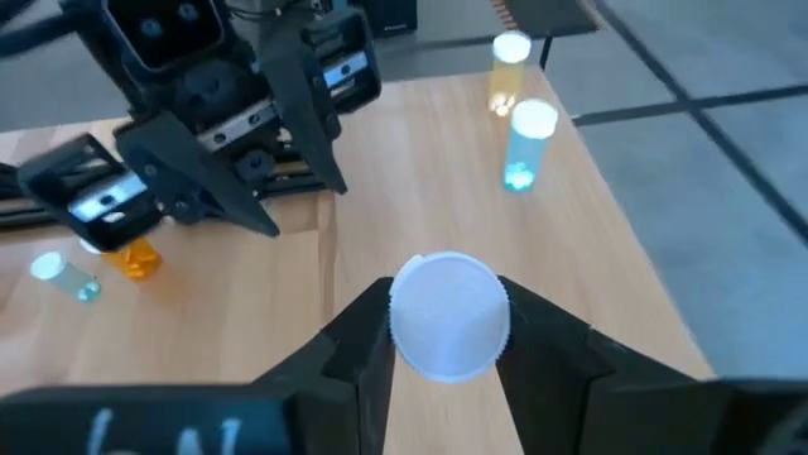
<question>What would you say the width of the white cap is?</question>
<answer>2.6 cm</answer>
